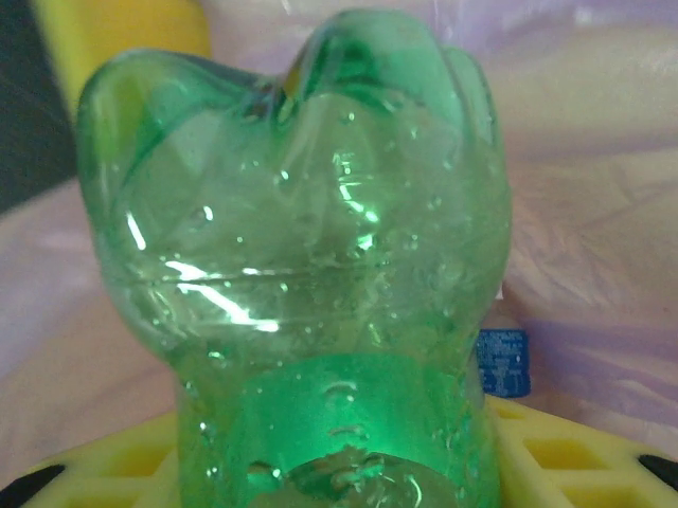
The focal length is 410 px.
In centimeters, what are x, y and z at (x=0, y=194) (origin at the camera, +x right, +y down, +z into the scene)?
(-5.7, -1.0, 6.8)

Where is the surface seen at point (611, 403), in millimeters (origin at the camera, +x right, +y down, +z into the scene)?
(148, 82, 224)

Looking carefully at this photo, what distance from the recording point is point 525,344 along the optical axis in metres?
0.29

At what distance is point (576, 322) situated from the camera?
0.778ft

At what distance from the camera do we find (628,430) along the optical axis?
0.21 m

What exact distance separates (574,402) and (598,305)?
0.08 meters

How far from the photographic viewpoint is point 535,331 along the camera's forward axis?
0.920ft

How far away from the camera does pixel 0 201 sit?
6.8 cm

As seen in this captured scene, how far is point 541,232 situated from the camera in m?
0.20

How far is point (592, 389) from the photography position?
23.7 centimetres

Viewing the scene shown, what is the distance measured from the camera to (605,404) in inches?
9.02
